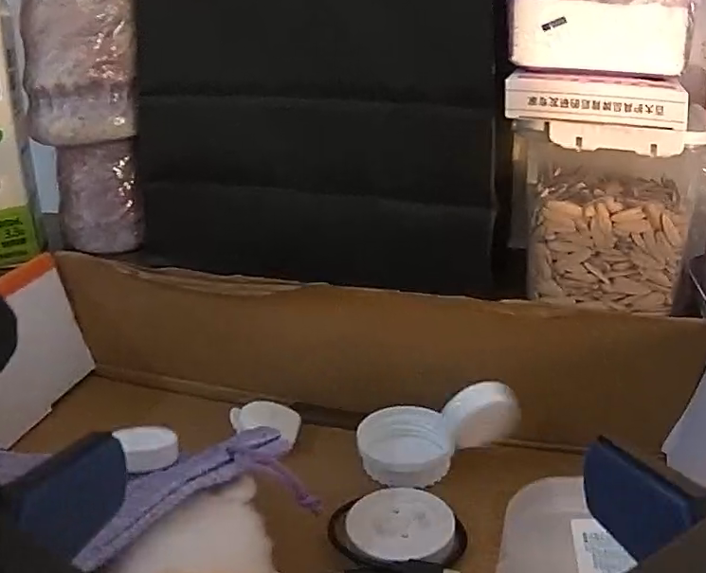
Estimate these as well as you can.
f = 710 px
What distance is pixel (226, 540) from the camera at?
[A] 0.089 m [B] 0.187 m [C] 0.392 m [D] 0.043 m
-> [B]
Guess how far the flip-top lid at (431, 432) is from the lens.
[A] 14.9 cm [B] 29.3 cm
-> [B]
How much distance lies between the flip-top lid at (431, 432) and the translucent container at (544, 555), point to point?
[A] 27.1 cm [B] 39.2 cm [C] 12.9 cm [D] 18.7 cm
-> [C]
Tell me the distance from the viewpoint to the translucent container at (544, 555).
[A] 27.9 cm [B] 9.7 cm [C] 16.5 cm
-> [C]
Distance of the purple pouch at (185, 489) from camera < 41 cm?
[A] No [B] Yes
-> [B]
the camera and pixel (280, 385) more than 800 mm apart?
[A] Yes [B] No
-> [B]
